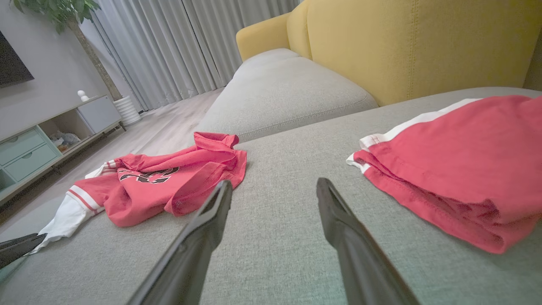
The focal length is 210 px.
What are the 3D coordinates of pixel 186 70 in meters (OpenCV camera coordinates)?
(-1.363, -1.603, 3.319)

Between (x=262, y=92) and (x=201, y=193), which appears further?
(x=262, y=92)

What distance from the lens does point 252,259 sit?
0.561 ft

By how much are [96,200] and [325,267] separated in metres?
0.342

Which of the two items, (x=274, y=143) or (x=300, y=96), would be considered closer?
(x=274, y=143)

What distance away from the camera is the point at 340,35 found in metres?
0.757

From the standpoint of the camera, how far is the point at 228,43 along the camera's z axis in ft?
10.371

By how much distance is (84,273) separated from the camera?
0.210 m

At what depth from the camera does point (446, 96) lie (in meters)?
0.355

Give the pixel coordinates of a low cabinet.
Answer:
(25, 148)

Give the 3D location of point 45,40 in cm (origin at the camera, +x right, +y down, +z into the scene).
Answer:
(-254.1, -145.8, 216.8)

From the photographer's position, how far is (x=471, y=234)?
13.3 centimetres

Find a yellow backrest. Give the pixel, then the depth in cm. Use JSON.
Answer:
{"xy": [402, 42], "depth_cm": 43.8}

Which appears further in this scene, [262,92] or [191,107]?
[191,107]

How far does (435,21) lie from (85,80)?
3610mm

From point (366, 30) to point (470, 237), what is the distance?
610mm

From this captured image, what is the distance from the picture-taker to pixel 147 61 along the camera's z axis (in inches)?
126.41

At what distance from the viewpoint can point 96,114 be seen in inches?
90.54

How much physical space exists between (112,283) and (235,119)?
48.3 cm
